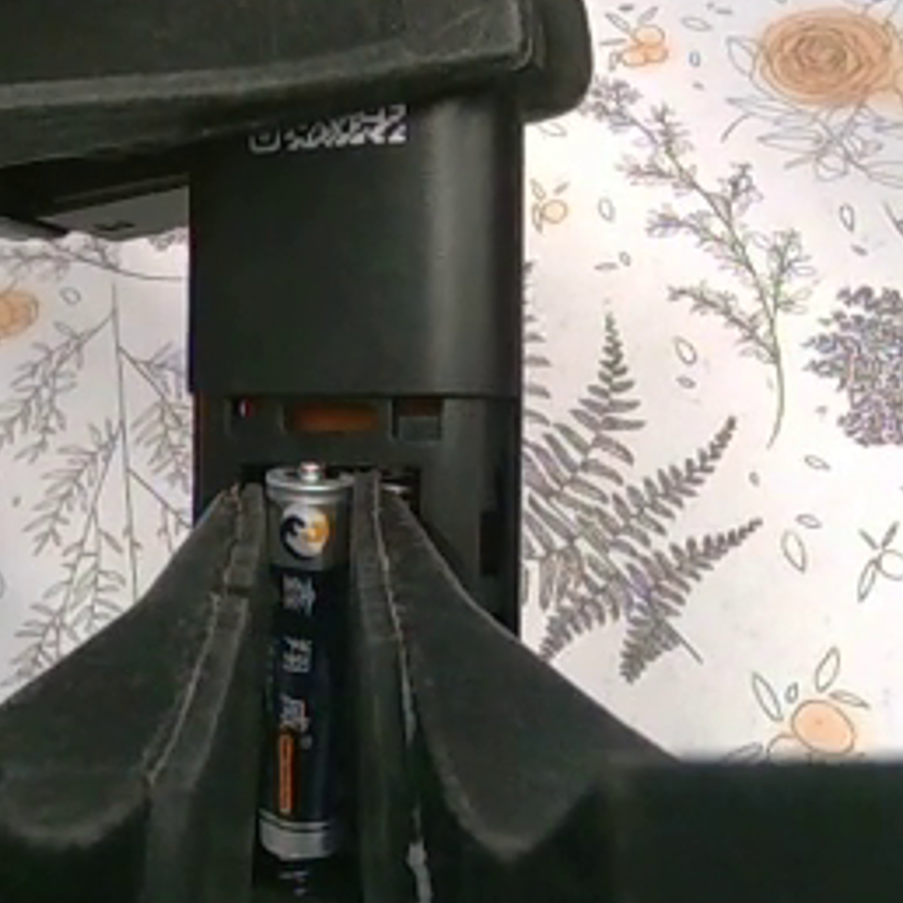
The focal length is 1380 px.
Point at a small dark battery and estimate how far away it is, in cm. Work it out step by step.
Position in the image: (309, 498)
Opposite edges: (303, 866), (308, 463)
Apparent span = √((308 − 303)² + (866 − 463)²) = 403 px
Actual span ≈ 4.0 cm
Distance = focal length × actual span / apparent span = 1380 × 4.0 / 403 = 13.7 cm
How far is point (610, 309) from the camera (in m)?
0.357
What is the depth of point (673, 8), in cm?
41.5
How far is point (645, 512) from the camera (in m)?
0.322
